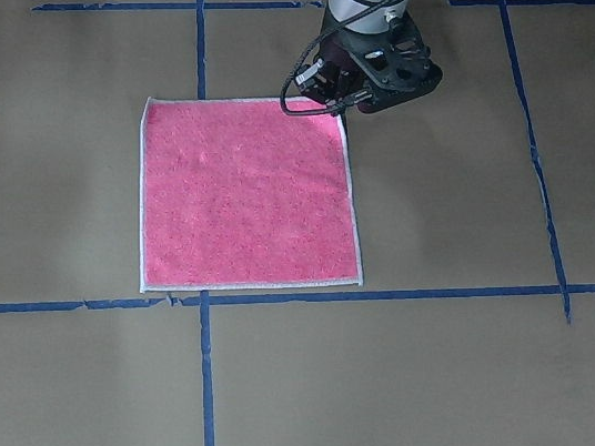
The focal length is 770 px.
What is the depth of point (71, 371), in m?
0.80
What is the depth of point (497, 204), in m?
0.90
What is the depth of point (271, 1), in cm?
100.8
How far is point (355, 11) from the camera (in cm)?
71.0
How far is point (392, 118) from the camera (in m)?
0.94
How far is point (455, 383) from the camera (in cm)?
81.1
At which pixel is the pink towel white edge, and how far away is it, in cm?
(235, 193), 88.6 cm
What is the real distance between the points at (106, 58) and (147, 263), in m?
0.28
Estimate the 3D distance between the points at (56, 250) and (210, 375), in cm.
22.1
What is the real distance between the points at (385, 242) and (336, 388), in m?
0.18
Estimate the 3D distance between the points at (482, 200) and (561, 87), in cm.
20.3
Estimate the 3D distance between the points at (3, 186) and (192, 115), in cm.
23.5
